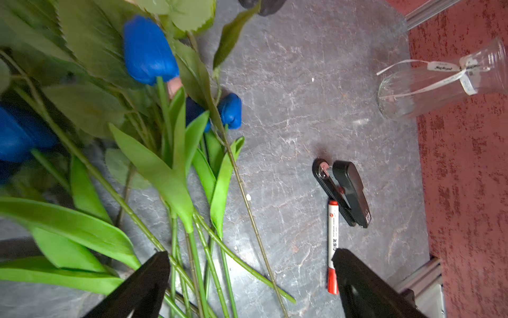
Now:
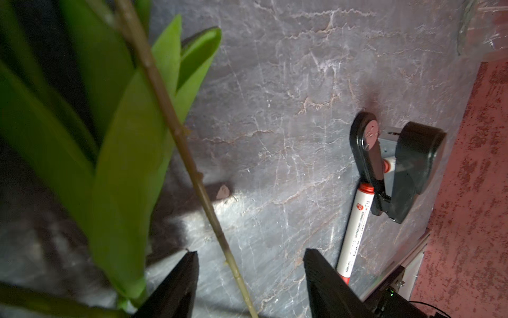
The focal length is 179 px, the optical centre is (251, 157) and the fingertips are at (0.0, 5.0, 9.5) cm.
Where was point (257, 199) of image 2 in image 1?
[264, 203]
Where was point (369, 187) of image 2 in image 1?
[334, 201]
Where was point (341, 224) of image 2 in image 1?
[323, 229]
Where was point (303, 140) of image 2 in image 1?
[284, 174]
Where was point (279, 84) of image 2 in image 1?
[267, 151]
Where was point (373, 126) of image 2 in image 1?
[324, 165]
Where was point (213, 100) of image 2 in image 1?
[242, 159]
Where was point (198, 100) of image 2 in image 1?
[237, 160]
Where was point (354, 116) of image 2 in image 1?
[312, 161]
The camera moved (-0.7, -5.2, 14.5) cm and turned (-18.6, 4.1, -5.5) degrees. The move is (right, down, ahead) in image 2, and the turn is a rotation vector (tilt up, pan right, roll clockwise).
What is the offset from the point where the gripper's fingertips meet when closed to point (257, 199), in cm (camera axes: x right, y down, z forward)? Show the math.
Match in image 1: (264, 203)
Lens distortion: small
Corrected for the turn = (264, 203) rotated by (18.6, -4.1, 5.5) degrees = (249, 144)
Parallax in y = 144 - 199 = -55 px
Pixels from centre = 144 - 157 = -13 px
Depth = (focal length * move down - pixels from centre * move ahead) / parallax = (179 * (-5.2) - (-13) * 14.5) / (-55) = (-930.8 - (-188.5)) / (-55) = -742.3 / (-55) = 13.5 cm
Right of the camera ~ 0.4 cm
Down from the camera ~ 2.9 cm
Offset = (right, down, depth) - fingertips = (0.4, 2.9, 13.5) - (0.0, 5.0, 9.5) = (0.4, -2.1, 4.0) cm
Is that point where the fingertips would close? no
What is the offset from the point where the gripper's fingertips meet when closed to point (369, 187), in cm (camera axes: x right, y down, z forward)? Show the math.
Match in image 1: (334, 201)
Lens distortion: small
Corrected for the turn = (334, 201) rotated by (18.6, -4.1, 5.5) degrees = (315, 148)
Parallax in x = 315 - 369 = -54 px
Pixels from centre = 315 - 251 = 64 px
Depth = (focal length * move right - pixels from centre * move ahead) / parallax = (179 * (-0.7) - 64 * 14.5) / (-54) = (-125.3 - 928) / (-54) = -1053.3 / (-54) = 19.5 cm
Right of the camera ~ 12.9 cm
Down from the camera ~ 3.0 cm
Offset = (right, down, depth) - fingertips = (12.9, 3.0, 19.5) - (0.0, 5.0, 9.5) = (12.9, -2.0, 10.0) cm
Is that point where the fingertips would close? no
